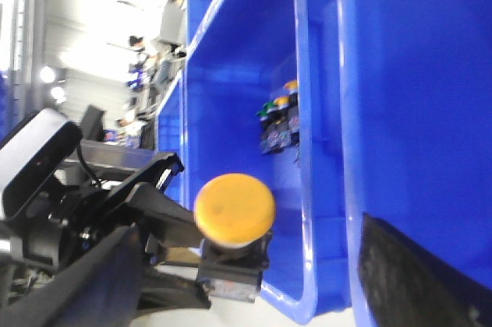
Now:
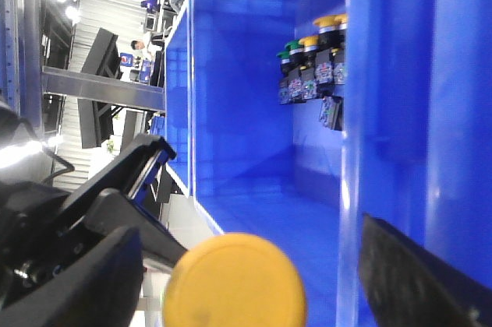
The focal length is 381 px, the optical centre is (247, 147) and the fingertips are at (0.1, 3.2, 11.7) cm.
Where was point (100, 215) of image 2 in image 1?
[137, 197]
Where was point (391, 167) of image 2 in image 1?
[332, 159]
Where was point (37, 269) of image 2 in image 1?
[96, 230]
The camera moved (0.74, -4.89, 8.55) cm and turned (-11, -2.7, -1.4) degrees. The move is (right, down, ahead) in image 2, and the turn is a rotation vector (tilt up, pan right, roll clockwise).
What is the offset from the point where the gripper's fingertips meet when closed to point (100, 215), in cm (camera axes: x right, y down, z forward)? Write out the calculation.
In image 1: (137, 197)
Lens distortion: small
With the camera's turn undone = (137, 197) rotated by (11, 2.7, 1.4) degrees = (157, 121)
Parallax in y = 121 − 215 = -94 px
Pixels from centre = 121 − 147 = -26 px
Depth = (focal length × move down − pixels from centre × move ahead) / parallax = (381 × (-4.89) − (-26) × 8.55) / (-94) = (-1863.09 − (-222.3)) / (-94) = -1640.79 / (-94) = 17.5 cm
Right of the camera = (x − centre x) × depth / focal length = (100 − 247) × 17.5 / 381 = -6.8 cm
Down from the camera = (y − centre y) × depth / focal length = (215 − 147) × 17.5 / 381 = 3.1 cm
Offset = (right, down, depth) − fingertips = (-6.8, 3.1, 17.5) − (0.1, 3.2, 11.7) = (-6.9, -0.1, 5.8) cm
Between the fingers? no
